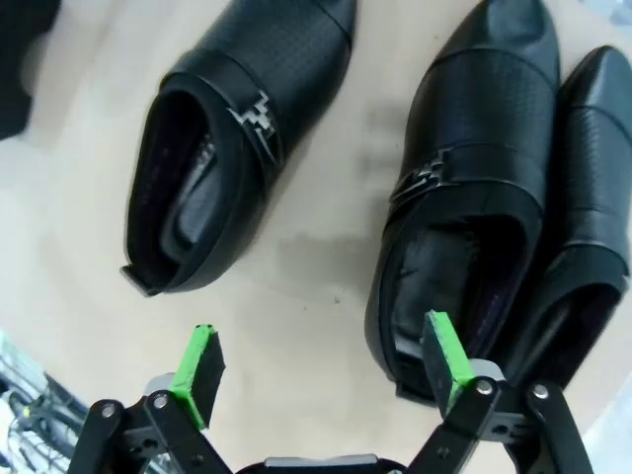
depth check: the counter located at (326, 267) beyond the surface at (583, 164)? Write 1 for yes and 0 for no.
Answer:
1
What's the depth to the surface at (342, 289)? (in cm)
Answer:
It's 26.8 cm away.
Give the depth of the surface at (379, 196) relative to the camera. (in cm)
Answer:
About 24.8 cm from the camera.
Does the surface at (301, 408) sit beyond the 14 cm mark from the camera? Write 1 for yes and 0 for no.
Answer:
1
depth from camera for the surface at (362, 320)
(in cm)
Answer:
27.1 cm or so.
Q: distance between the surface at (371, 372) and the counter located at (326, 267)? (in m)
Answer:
It's about 0.097 m.
